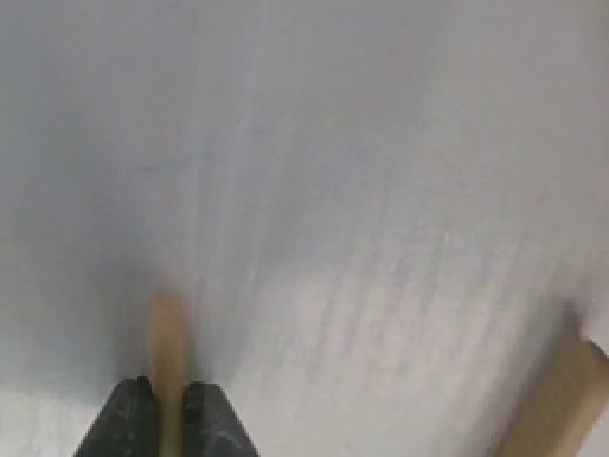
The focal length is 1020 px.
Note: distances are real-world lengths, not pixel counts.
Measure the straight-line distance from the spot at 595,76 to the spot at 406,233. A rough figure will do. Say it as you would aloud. Three centimetres
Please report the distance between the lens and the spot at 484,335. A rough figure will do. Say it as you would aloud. Fifteen centimetres
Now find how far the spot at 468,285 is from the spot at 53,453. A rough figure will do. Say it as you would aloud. Seven centimetres
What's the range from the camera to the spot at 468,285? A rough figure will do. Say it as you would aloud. Fifteen centimetres
